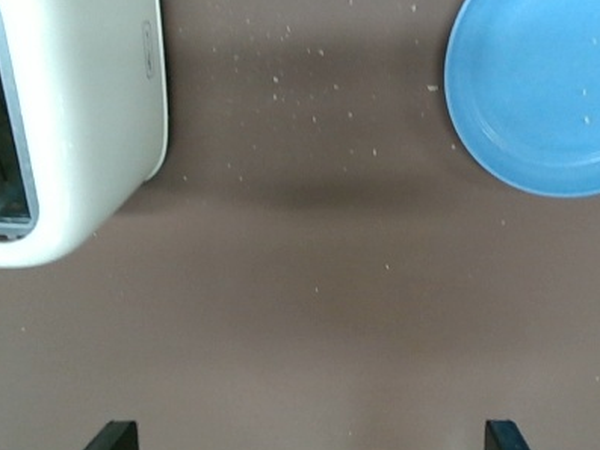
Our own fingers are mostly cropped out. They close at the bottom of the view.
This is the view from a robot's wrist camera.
1. Compute the lateral displacement of the blue plate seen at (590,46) from the center of the fingertips. A rough figure will do.
Probably 7 inches right.
2. Gripper-to-toaster alignment offset, please. A rough figure will do.
6 inches left and 4 inches up should do it.
3. Please estimate how far the blue plate lies ahead of the gripper tips along its pointing axis. A rough figure will do.
Roughly 11 inches.
